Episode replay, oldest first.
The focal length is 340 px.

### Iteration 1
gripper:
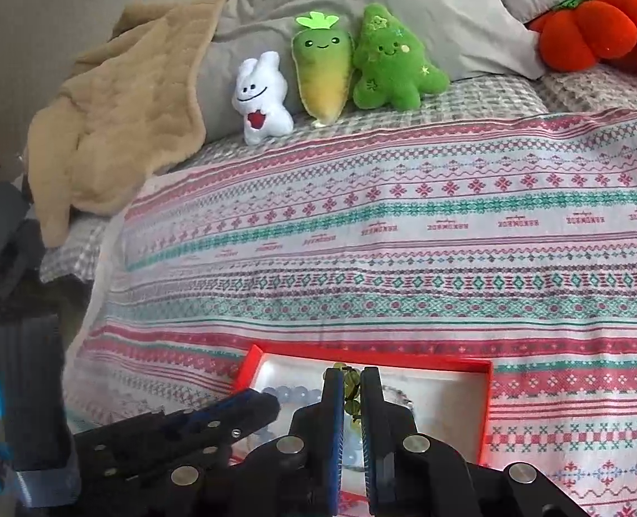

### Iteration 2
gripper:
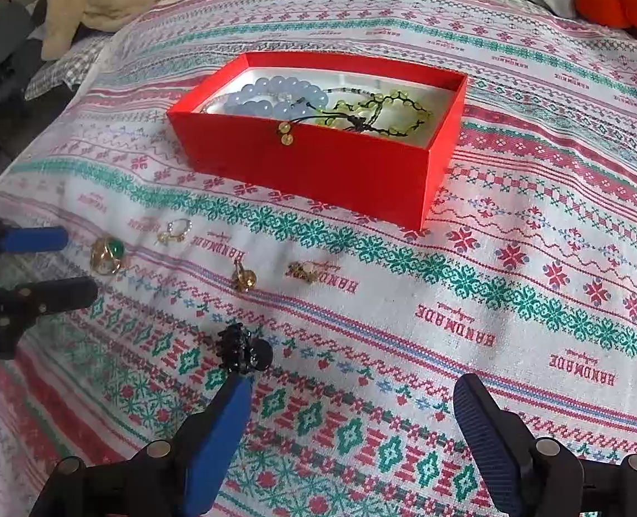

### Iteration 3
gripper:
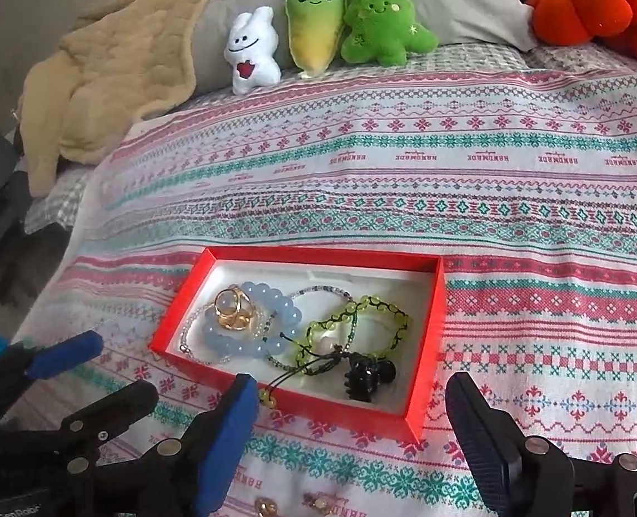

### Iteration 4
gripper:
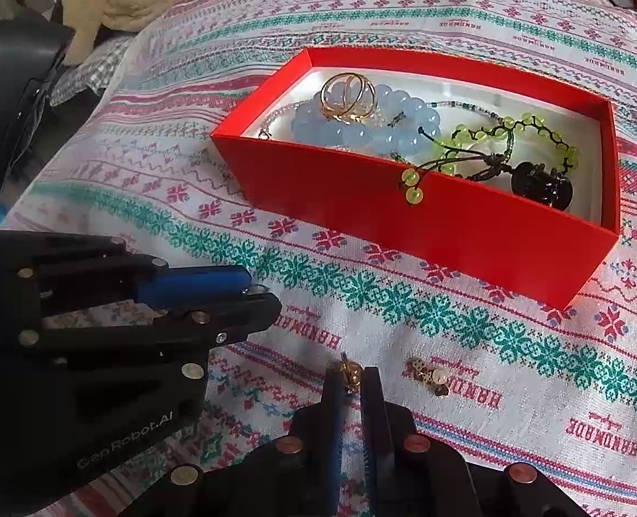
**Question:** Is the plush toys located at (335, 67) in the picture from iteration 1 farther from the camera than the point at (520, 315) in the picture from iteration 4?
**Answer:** yes

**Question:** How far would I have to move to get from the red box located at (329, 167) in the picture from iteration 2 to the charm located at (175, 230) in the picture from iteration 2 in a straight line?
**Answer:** 11 cm

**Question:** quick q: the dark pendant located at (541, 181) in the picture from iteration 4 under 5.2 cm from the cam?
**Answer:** no

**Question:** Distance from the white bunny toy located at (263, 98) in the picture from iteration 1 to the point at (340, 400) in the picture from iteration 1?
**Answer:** 63 cm

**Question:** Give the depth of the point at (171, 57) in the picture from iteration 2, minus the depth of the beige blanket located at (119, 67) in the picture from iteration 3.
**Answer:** -38 cm

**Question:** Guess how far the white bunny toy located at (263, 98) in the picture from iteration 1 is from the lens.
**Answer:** 61 cm

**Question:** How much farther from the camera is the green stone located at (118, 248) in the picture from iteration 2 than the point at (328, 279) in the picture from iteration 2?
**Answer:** 4 cm

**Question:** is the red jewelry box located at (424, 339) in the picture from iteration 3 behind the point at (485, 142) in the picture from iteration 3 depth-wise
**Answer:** no

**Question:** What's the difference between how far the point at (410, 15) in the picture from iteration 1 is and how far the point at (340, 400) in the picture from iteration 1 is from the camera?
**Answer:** 41 cm

